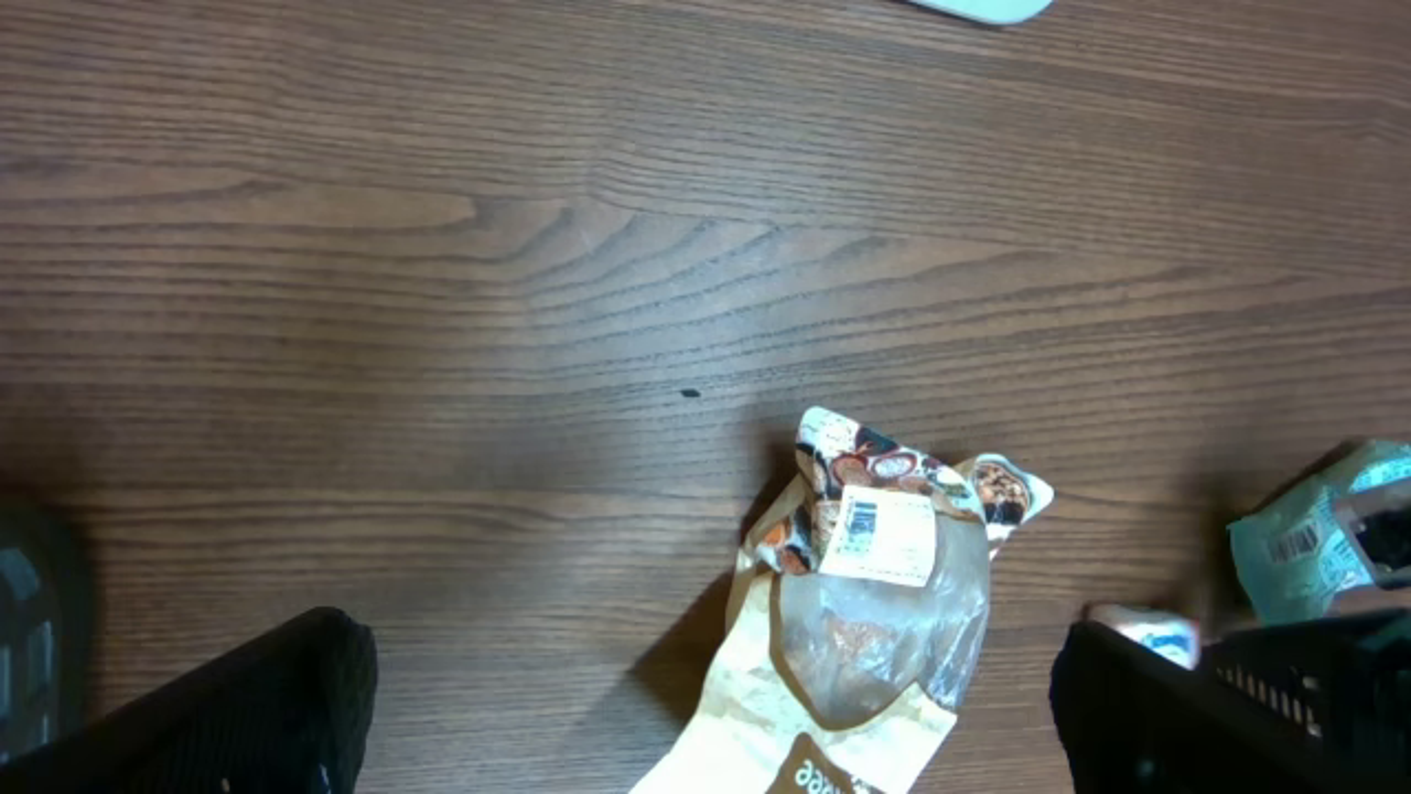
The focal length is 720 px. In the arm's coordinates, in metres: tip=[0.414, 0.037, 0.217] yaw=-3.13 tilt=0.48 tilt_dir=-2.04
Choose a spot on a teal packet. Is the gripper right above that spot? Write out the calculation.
Teal packet: at (1301, 563)
Going straight down, the gripper lands at: (587, 457)
Gap right in the image ≈ 0.366 m
Gap up in the image ≈ -0.058 m
Image right, in the arm's axes = (cos(yaw), sin(yaw)) = (cos(-3.13), sin(-3.13)) = (-1.000, -0.012)
Image up, in the arm's axes = (-sin(yaw), cos(yaw)) = (0.012, -1.000)
Move = gap right × image right + gap up × image up = 0.366 × (-1.000, -0.012) + (-0.058) × (0.012, -1.000) = (-0.367, 0.054) m
Goal = tip + move = (0.414, 0.037) + (-0.367, 0.054) = (0.047, 0.091) m
Distance to move = √((-0.367)² + 0.054²) = 0.371 m
Lined up (within 0.02 m)? 0.371 ≥ 0.02, so no
